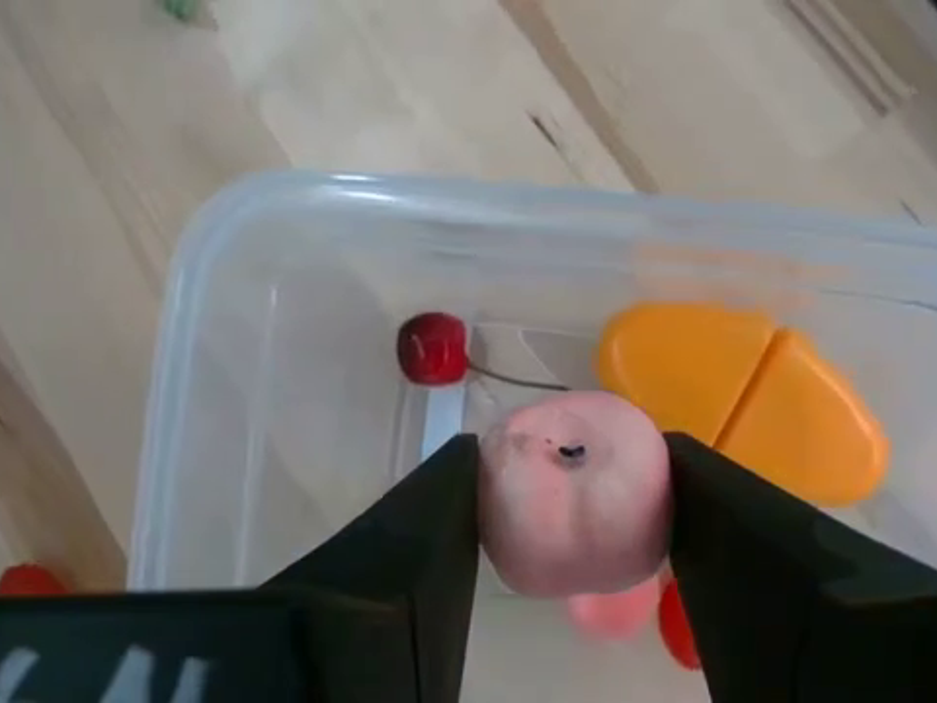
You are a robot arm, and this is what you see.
(1) Suppose the image were accidentally flipped horizontally. Would the round pink fruit near <576, 512> then show up to the left or right of the red cherry near <434, 350>?
Solution: left
(2) To crop away whatever lies beyond the red cherry near <434, 350>, on the side opposite the round pink fruit near <576, 512>, which edge of the image would you trim, left or right?
Solution: left
(3) Using a heat-style depth colormap where near is light and far is dark, would the round pink fruit near <576, 512> or the red cherry near <434, 350> be the darker patch? Answer the round pink fruit near <576, 512> or the red cherry near <434, 350>.
Solution: the red cherry
